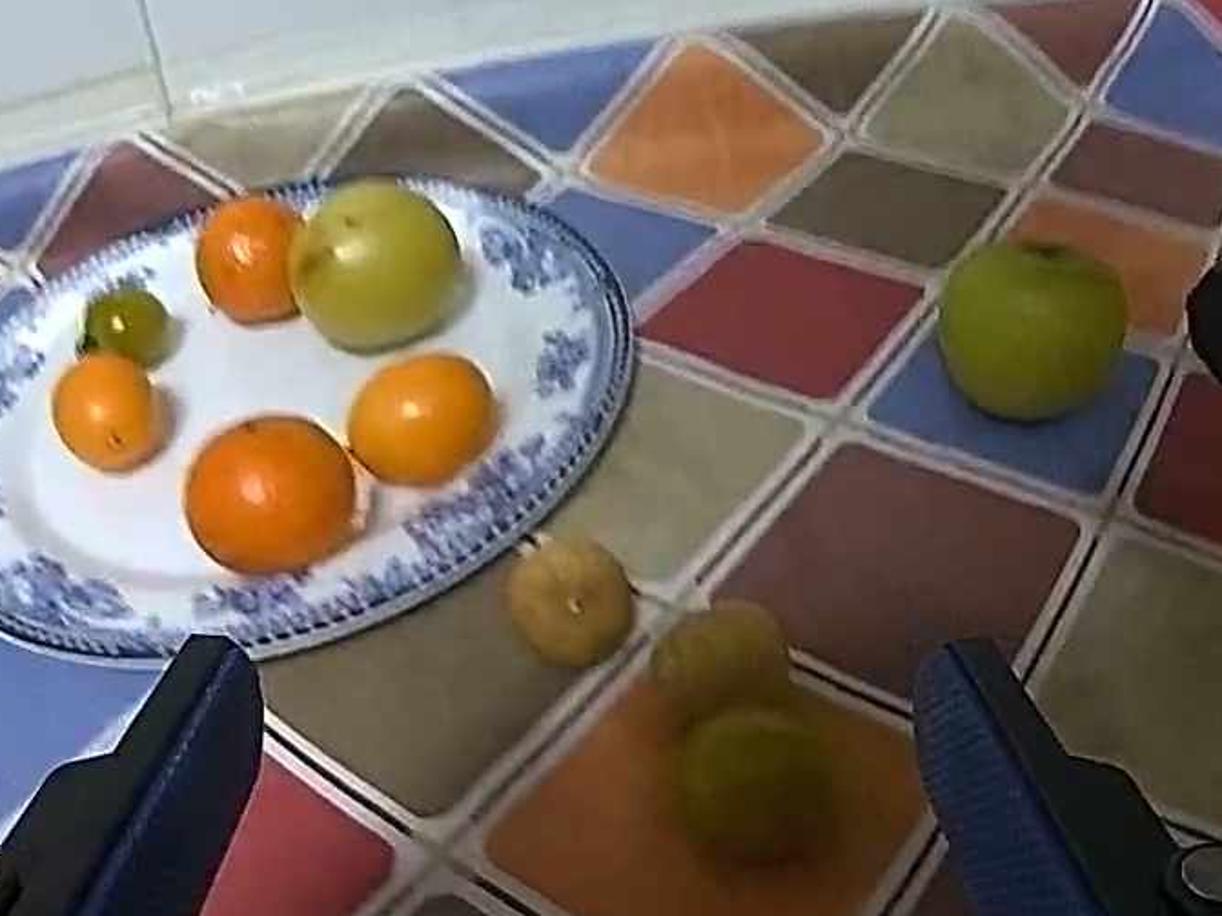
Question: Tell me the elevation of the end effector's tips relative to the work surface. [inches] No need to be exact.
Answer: I'd estimate 3 in.

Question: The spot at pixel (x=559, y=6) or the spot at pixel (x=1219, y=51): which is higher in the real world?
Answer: It's the spot at pixel (x=559, y=6).

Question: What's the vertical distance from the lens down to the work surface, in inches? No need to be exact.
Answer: The camera is at 7 in.

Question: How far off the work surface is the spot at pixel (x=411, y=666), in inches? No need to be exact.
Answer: Its height is 0 in.

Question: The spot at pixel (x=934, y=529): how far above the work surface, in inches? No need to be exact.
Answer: Its height is 0 in.

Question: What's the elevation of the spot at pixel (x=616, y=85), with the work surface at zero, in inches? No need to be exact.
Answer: Its height is 1 in.

